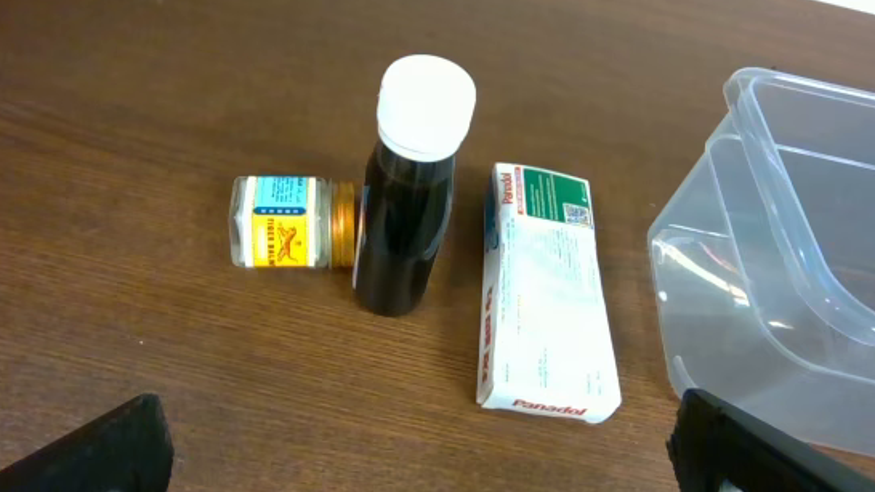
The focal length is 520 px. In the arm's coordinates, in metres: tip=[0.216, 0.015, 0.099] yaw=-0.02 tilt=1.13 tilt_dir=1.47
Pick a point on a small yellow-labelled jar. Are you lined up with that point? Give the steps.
Small yellow-labelled jar: at (290, 210)
Going straight down, the gripper lands: below the image
Error right in the image ≈ -0.043 m
Error up in the image ≈ 0.106 m
Image right, in the arm's axes = (cos(yaw), sin(yaw)) = (cos(-0.02), sin(-0.02)) = (1.000, -0.020)
Image up, in the arm's axes = (-sin(yaw), cos(yaw)) = (0.020, 1.000)
Move = error right × image right + error up × image up = -0.043 × (1.000, -0.020) + 0.106 × (0.020, 1.000) = (-0.041, 0.107) m
New position = tip + move = (0.216, 0.015) + (-0.041, 0.107) = (0.175, 0.122) m
Distance to move = √((-0.041)² + 0.107²) = 0.115 m
Lined up (within 0.02 m)? 0.115 ≥ 0.02, so no
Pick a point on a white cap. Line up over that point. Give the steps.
White cap: at (427, 96)
Going straight down, the gripper lands: below the image
Error right in the image ≈ 0.001 m
Error up in the image ≈ 0.101 m
Image right, in the arm's axes = (cos(yaw), sin(yaw)) = (cos(-0.02), sin(-0.02)) = (1.000, -0.020)
Image up, in the arm's axes = (-sin(yaw), cos(yaw)) = (0.020, 1.000)
Move = error right × image right + error up × image up = 0.001 × (1.000, -0.020) + 0.101 × (0.020, 1.000) = (0.003, 0.101) m
New position = tip + move = (0.216, 0.015) + (0.003, 0.101) = (0.219, 0.116) m
Distance to move = √(0.003² + 0.101²) = 0.101 m
Lined up before the move (within 0.02 m)? 0.101 ≥ 0.02, so no
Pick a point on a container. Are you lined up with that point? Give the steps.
Container: at (794, 234)
Going straight down, the gripper lands: below the image
Error right in the image ≈ 0.129 m
Error up in the image ≈ 0.077 m
Image right, in the arm's axes = (cos(yaw), sin(yaw)) = (cos(-0.02), sin(-0.02)) = (1.000, -0.020)
Image up, in the arm's axes = (-sin(yaw), cos(yaw)) = (0.020, 1.000)
Move = error right × image right + error up × image up = 0.129 × (1.000, -0.020) + 0.077 × (0.020, 1.000) = (0.131, 0.074) m
New position = tip + move = (0.216, 0.015) + (0.131, 0.074) = (0.347, 0.089) m
Distance to move = √(0.131² + 0.074²) = 0.150 m
Lined up (within 0.02 m)? 0.150 ≥ 0.02, so no
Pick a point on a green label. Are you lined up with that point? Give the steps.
Green label: at (555, 193)
Going straight down, the gripper lands: below the image
Error right in the image ≈ 0.080 m
Error up in the image ≈ 0.146 m
Image right, in the arm's axes = (cos(yaw), sin(yaw)) = (cos(-0.02), sin(-0.02)) = (1.000, -0.020)
Image up, in the arm's axes = (-sin(yaw), cos(yaw)) = (0.020, 1.000)
Move = error right × image right + error up × image up = 0.080 × (1.000, -0.020) + 0.146 × (0.020, 1.000) = (0.083, 0.144) m
New position = tip + move = (0.216, 0.015) + (0.083, 0.144) = (0.299, 0.159) m
Distance to move = √(0.083² + 0.144²) = 0.166 m
Lined up (within 0.02 m)? 0.166 ≥ 0.02, so no
